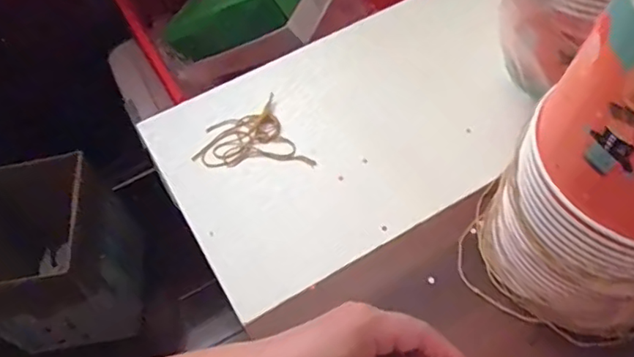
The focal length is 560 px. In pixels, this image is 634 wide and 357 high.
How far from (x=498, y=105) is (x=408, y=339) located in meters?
0.364

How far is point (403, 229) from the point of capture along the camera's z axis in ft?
1.793

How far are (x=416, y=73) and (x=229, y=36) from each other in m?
0.338

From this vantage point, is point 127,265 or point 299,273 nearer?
point 299,273

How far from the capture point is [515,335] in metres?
0.479

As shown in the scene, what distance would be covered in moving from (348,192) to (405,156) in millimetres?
77

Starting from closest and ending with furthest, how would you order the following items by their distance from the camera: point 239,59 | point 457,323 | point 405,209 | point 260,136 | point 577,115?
point 577,115
point 457,323
point 405,209
point 260,136
point 239,59

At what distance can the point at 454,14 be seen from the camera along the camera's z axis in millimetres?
697

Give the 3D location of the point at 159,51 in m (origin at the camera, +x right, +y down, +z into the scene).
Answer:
(-0.254, -0.205, 0.906)

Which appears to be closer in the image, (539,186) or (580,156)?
(580,156)

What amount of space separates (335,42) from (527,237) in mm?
361

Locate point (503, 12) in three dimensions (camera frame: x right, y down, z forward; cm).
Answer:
(19.3, -17.2, 58.0)

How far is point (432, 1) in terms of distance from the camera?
71.7cm

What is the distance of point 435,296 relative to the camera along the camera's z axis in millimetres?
503

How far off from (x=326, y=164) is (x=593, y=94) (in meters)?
0.308

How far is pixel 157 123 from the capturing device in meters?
0.628

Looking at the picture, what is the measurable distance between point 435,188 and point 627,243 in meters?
0.225

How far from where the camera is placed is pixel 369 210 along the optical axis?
559 millimetres

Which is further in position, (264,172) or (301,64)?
(301,64)

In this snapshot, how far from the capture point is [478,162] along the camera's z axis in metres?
0.585

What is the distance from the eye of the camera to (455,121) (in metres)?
0.619

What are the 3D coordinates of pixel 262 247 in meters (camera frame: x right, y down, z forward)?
(-0.053, 0.068, 0.548)

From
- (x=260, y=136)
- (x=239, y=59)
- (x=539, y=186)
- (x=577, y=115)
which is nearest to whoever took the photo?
(x=577, y=115)
